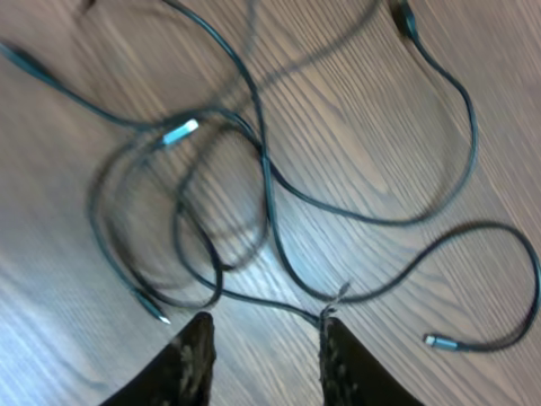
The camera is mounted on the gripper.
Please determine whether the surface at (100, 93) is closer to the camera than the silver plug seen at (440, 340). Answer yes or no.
yes
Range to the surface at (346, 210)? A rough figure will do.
approx. 32 centimetres
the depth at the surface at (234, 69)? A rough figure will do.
approx. 30 centimetres
